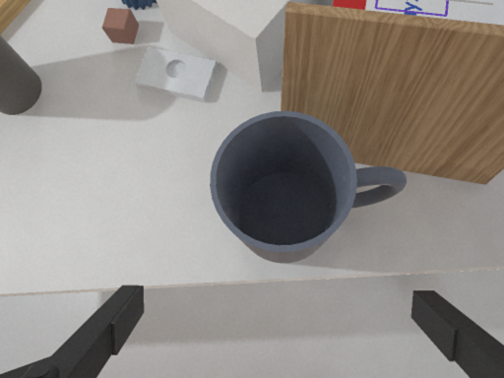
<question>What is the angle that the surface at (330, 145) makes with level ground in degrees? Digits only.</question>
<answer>90</answer>
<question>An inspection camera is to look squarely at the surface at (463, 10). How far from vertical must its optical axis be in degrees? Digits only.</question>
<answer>0</answer>
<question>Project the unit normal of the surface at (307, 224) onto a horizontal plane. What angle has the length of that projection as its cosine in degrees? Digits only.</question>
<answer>90</answer>
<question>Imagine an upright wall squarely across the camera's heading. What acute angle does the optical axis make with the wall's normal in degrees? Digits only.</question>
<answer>74</answer>
